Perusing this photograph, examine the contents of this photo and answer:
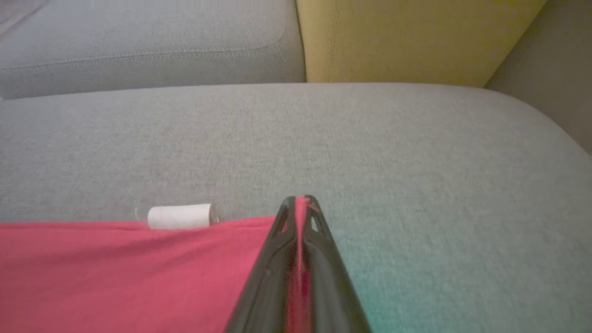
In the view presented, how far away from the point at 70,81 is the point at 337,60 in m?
0.433

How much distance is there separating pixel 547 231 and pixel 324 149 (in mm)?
171

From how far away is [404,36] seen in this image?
29.4cm

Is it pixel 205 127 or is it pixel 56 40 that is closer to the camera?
pixel 205 127

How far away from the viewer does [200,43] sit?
0.356 metres

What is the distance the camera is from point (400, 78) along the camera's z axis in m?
0.345

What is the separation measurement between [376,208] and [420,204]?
33mm

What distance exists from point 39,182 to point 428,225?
28.2 cm

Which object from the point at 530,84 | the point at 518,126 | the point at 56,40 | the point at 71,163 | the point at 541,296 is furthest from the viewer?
the point at 56,40

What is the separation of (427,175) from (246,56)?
334mm

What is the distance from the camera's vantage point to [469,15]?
27.4 cm

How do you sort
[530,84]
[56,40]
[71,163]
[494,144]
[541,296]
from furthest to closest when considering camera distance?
1. [56,40]
2. [530,84]
3. [494,144]
4. [71,163]
5. [541,296]

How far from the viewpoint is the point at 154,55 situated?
35.2cm

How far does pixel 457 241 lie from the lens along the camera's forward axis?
14.6 cm

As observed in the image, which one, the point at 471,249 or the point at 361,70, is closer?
the point at 471,249

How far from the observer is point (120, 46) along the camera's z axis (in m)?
0.350

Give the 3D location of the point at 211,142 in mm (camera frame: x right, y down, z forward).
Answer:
(-70, -35, 188)

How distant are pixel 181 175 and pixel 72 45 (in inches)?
15.71

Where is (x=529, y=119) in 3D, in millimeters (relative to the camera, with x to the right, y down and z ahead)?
(259, -73, 241)

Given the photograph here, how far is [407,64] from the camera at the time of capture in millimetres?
326

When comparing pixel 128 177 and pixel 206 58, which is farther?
pixel 206 58

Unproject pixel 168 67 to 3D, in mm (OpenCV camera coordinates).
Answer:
(-204, -189, 359)

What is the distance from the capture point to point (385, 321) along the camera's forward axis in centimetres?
12.0
